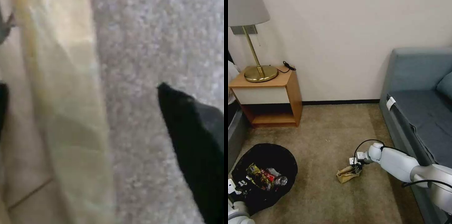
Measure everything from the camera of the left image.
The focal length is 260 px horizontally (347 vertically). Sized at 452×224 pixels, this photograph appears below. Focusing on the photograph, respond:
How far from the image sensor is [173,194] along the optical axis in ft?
0.543

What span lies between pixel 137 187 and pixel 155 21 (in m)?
0.073

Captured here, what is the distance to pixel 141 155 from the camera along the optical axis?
15.6 centimetres

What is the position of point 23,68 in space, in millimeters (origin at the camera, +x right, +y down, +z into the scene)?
(-43, -16, 119)

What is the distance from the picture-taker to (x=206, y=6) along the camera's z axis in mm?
167

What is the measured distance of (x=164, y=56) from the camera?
0.518ft

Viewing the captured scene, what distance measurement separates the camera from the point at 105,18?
0.142 metres

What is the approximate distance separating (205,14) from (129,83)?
5.8 cm

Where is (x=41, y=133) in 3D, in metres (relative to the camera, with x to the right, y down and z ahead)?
(-0.036, 0.008, 0.128)

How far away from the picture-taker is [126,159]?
15.2cm

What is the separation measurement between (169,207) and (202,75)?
0.063m

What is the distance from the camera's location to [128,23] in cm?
14.8

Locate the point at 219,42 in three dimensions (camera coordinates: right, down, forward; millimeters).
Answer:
(65, -32, 172)

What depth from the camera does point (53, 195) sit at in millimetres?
137

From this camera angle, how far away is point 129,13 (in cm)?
14.8

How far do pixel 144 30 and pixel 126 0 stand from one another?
0.017 meters

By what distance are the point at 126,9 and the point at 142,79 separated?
0.031 meters

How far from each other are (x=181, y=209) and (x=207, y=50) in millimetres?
74
